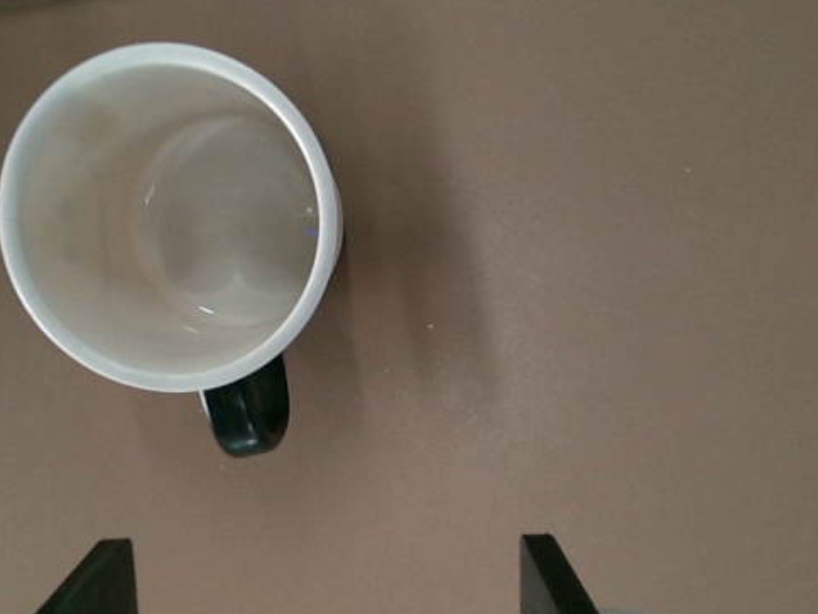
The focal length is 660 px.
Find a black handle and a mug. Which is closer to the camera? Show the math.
Black handle: pixel (250, 406), depth ≈ 21.1 cm
Mug: pixel (171, 207), depth ≈ 26.5 cm
Comparison: 21.1 < 26.5
Closer to the camera: black handle
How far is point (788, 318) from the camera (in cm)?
26.3
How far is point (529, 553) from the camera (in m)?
0.14
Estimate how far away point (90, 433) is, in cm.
27.7
